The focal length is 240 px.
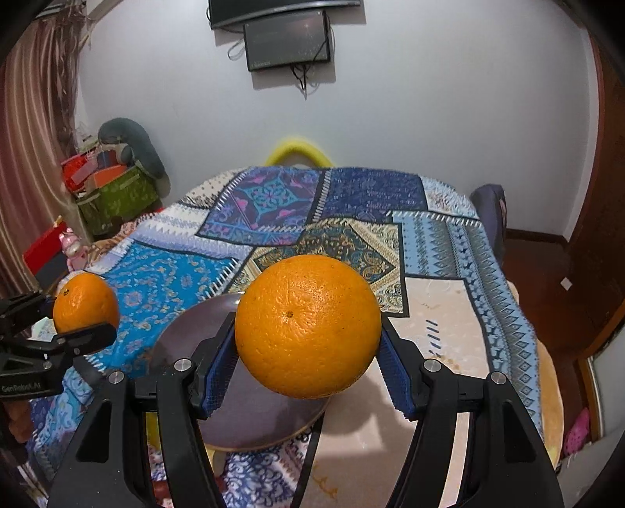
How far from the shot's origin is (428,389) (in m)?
0.063

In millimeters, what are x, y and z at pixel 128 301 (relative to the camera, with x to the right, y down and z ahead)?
(-265, 64, 286)

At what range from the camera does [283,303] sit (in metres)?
0.090

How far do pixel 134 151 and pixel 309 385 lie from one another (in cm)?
164.6

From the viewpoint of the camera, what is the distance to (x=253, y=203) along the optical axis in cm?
46.8

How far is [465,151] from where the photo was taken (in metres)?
0.987

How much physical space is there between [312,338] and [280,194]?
44.4 centimetres

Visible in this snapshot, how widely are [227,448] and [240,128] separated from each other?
1.346 meters

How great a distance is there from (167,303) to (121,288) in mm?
103

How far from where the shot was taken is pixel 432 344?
8.44 inches

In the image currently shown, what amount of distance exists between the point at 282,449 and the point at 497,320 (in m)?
0.274

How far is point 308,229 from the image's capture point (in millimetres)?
402

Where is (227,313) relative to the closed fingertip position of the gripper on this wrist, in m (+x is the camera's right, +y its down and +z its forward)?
(-0.096, 0.029, 0.148)

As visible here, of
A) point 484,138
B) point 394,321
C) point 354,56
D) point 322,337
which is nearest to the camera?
point 322,337

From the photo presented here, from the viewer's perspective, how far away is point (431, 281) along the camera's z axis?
0.982ft

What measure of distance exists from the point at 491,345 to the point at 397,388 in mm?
213

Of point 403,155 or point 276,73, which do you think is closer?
point 276,73

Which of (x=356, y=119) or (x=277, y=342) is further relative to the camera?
(x=356, y=119)

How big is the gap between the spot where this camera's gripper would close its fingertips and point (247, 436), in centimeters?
11.2

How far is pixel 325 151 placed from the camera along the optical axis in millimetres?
1158

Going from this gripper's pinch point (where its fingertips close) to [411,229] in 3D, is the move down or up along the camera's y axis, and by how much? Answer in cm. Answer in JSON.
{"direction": "up", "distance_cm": 8.5}

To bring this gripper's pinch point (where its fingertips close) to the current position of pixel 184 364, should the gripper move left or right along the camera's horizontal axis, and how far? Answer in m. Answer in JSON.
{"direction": "left", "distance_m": 0.044}

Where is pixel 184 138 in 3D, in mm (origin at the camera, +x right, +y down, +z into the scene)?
(-727, -726, 1194)

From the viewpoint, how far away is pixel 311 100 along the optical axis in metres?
0.998

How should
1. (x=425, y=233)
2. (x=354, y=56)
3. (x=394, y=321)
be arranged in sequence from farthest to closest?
(x=354, y=56) > (x=425, y=233) > (x=394, y=321)

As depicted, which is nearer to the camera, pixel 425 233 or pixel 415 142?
pixel 425 233

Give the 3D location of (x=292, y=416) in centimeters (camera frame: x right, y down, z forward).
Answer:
(-1.1, 12.7, 16.5)
